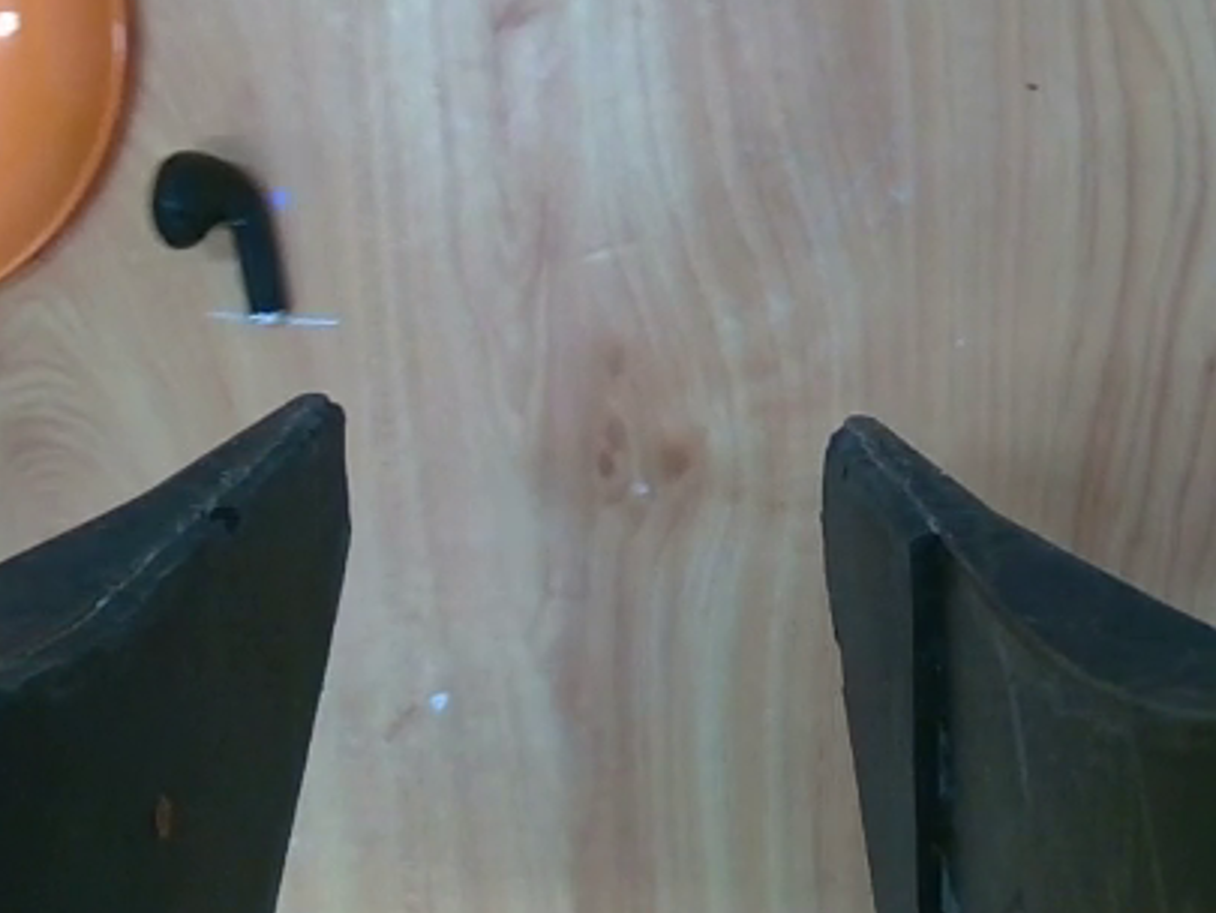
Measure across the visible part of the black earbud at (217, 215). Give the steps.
True size ≈ 2.6 cm
Edges: (160, 169), (283, 269)
Apparent size = √((283 - 160)² + (269 - 169)²) = 159 px
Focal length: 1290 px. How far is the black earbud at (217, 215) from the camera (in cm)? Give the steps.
Distance = focal length × true size / apparent size = 1290 × 2.6 / 159 = 21.1 cm
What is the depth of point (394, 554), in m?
0.219
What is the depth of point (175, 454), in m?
0.224
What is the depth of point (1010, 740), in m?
0.074
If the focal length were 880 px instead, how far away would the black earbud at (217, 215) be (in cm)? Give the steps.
Distance = focal length × true size / apparent size = 880 × 2.6 / 159 = 14.4 cm
